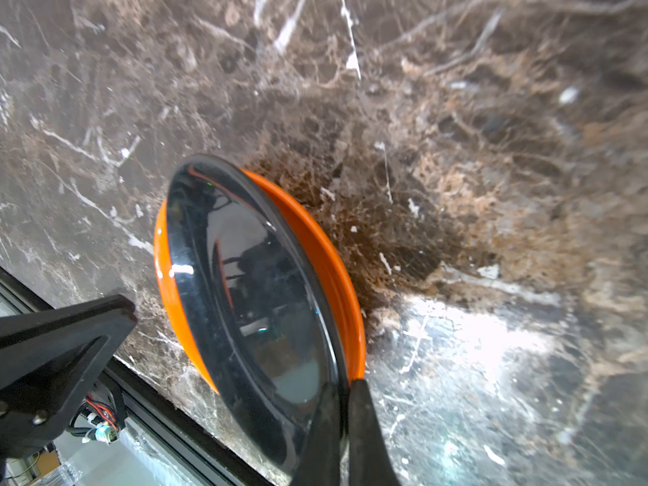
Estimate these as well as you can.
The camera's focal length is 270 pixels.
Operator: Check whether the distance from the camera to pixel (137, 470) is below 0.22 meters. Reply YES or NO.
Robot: NO
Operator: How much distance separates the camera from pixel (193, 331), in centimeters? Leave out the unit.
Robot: 17.2
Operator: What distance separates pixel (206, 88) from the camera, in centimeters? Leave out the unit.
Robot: 14.9
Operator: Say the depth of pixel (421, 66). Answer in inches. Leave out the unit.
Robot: 3.7
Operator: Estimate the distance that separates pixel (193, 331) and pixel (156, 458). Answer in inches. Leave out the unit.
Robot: 11.0
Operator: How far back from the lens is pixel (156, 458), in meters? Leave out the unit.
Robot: 0.341
